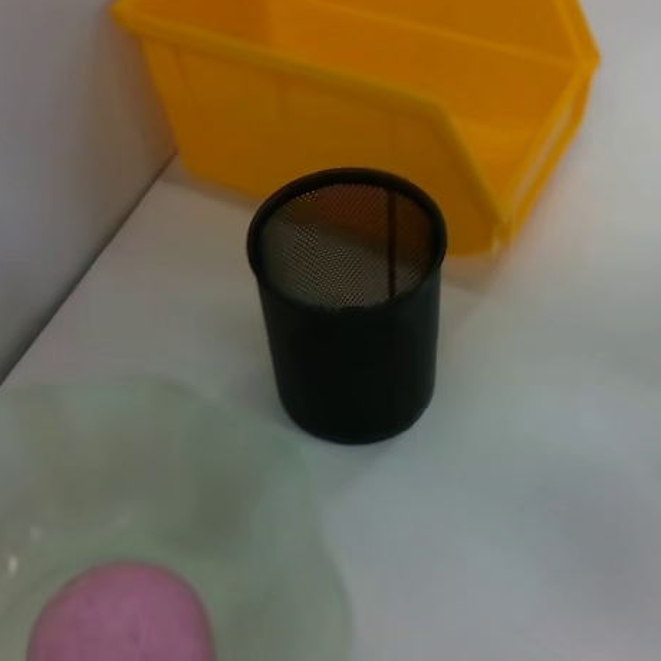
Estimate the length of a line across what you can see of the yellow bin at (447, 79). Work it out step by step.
Actual size ≈ 23.3 cm
Opposite edges: (168, 112), (582, 112)
Size in the image = 582 - 168 = 414 px
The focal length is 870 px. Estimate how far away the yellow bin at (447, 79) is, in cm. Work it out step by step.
Depth = focal length × actual size / size in the image = 870 × 23.3 / 414 = 49.0 cm
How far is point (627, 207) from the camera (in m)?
0.498
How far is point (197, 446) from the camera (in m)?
0.384
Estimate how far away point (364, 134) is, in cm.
42.6
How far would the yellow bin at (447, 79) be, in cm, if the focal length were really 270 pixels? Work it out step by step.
Depth = focal length × actual size / size in the image = 270 × 23.3 / 414 = 15.2 cm
